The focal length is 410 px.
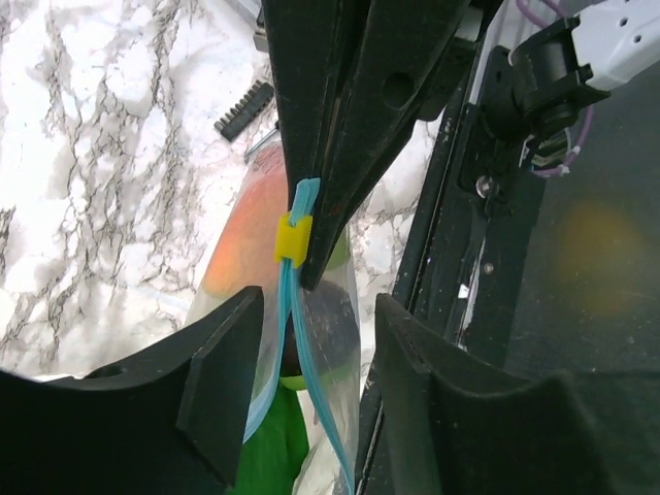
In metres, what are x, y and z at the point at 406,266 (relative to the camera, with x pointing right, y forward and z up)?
(0.083, 0.456, -0.016)

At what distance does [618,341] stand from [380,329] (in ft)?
1.773

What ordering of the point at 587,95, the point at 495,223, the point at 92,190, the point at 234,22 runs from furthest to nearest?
1. the point at 495,223
2. the point at 234,22
3. the point at 92,190
4. the point at 587,95

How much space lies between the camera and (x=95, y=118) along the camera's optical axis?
397mm

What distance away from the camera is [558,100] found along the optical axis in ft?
1.221

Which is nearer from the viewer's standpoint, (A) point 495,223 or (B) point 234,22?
(B) point 234,22

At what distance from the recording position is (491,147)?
1.603 feet

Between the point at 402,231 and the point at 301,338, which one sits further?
the point at 402,231

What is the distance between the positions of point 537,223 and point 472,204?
9.2 centimetres

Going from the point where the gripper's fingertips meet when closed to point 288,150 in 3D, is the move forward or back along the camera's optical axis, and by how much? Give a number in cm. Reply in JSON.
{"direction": "back", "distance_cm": 3.0}

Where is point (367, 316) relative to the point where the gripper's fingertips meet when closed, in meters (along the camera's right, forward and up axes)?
(0.044, 0.285, -0.049)

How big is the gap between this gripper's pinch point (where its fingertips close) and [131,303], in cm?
30.1

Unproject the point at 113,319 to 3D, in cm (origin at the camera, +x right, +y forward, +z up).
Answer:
(-20.7, 37.8, -6.3)

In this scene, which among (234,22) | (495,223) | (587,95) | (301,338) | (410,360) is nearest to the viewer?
(410,360)

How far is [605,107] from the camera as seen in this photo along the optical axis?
545 millimetres

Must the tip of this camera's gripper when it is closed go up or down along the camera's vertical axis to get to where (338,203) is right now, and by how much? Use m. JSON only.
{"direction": "up", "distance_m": 0.034}

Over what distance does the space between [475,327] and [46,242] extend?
0.450 metres

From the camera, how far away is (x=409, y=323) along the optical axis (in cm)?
10.8

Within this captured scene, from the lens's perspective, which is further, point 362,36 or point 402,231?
point 402,231

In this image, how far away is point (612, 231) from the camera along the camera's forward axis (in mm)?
523

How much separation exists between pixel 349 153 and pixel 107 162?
36.4 centimetres

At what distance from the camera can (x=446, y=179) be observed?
477 mm

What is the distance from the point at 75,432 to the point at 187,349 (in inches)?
1.88

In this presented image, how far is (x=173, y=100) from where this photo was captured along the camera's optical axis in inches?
16.38

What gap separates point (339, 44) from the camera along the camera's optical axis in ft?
0.326

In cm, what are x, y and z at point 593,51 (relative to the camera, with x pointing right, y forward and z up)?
(22.3, 34.1, 17.2)

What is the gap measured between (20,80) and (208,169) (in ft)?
0.634
